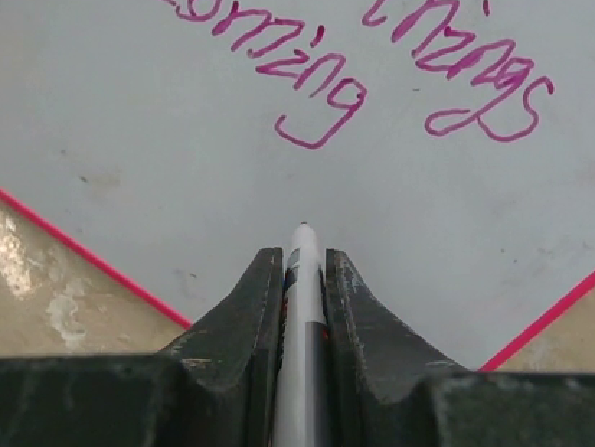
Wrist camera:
Is the distance from the camera to pixel <375, 36> greater than the distance to the white marker seen at <300, 372>?
a. No
b. Yes
b
Give me the range from the camera to pixel <74, 31>.
a. 16 centimeters
b. 27 centimeters
b
Estimate the distance that separates pixel <409, 105> and the white marker seen at <300, 372>.
a. 12 centimeters
b. 6 centimeters
c. 18 centimeters
d. 8 centimeters
c
